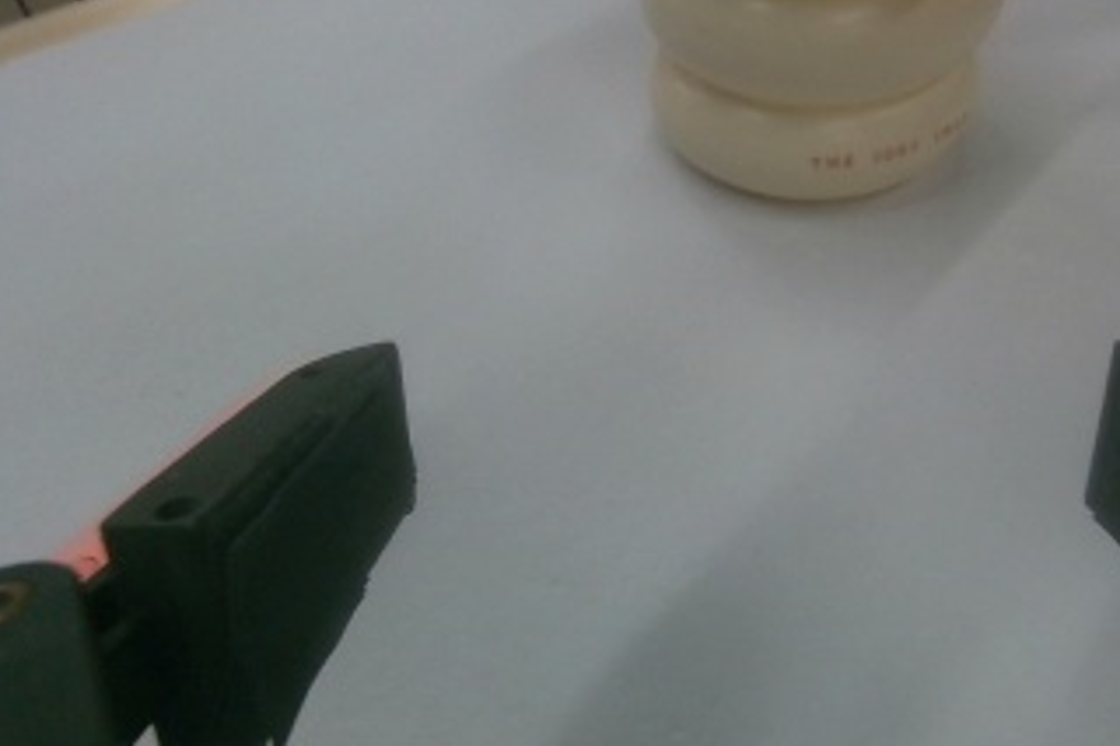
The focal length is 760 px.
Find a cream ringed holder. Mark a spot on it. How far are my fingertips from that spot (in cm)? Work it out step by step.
Where the fingertips would meet: pixel (741, 369), depth: about 11.2 cm
Cream ringed holder: pixel (820, 47), depth: about 18.4 cm
Ahead = object depth - fingertip depth = 18.4 - 11.2 = 7.2 cm
Right of the fingertips: about 2.6 cm
Down from the fingertips: about -7.4 cm
Straight-line distance = sqrt(ahead^2 + right^2 + down^2) = sqrt(7.2^2 + 2.6^2 + (-7.4)^2) = 10.6 cm
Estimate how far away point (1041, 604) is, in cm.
14.7
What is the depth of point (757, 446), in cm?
17.5
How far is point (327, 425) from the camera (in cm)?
7.3
